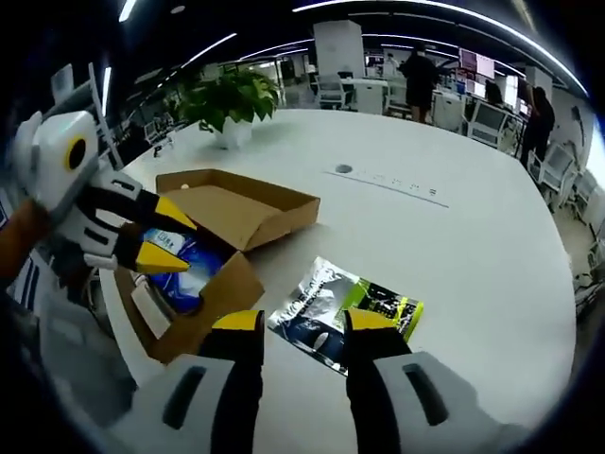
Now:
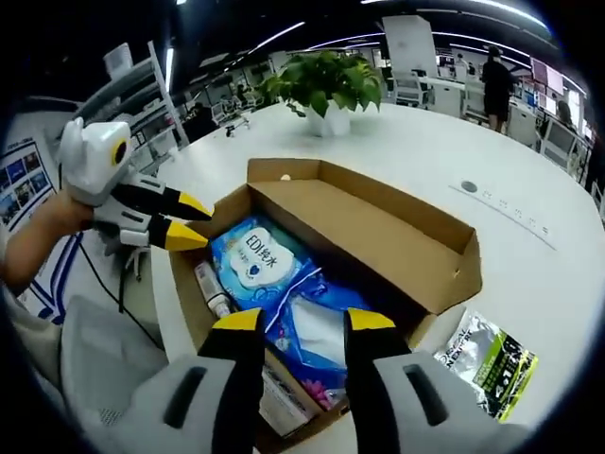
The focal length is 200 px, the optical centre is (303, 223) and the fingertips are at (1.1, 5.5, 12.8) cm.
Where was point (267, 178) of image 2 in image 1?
[171, 188]
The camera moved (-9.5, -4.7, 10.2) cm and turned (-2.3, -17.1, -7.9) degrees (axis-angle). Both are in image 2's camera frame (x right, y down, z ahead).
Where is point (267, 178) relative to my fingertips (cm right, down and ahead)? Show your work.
Same point in image 1: (171, 188)
Lens distortion: too large to triangulate
Estimated depth ≈ 31.9 cm
Right of the camera ≈ -5.8 cm
Down from the camera ≈ -7.4 cm
From the fingertips = (right, down, depth) - fingertips = (-5.8, -7.4, 31.9) - (1.1, 5.5, 12.8) = (-6.9, -12.9, 19.1) cm
Is that point where the fingertips would close? no
